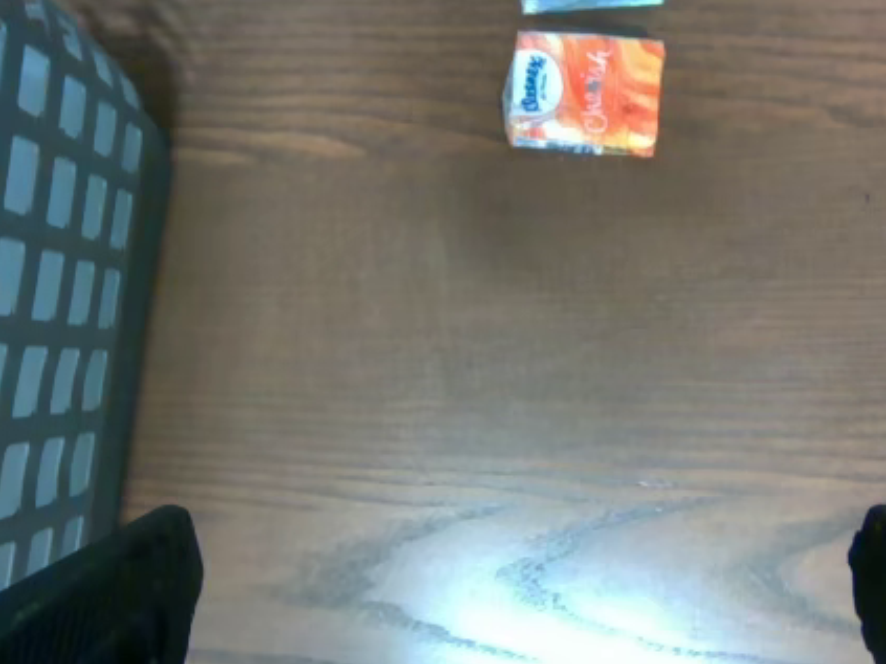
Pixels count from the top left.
**Suppose the planner mirrors the frame horizontally. Which side, right or left, holds the orange pack?
[A] left
[B] right**
A

**Is the orange pack farther from the left or right edge of the photo?
[A] left
[B] right**
A

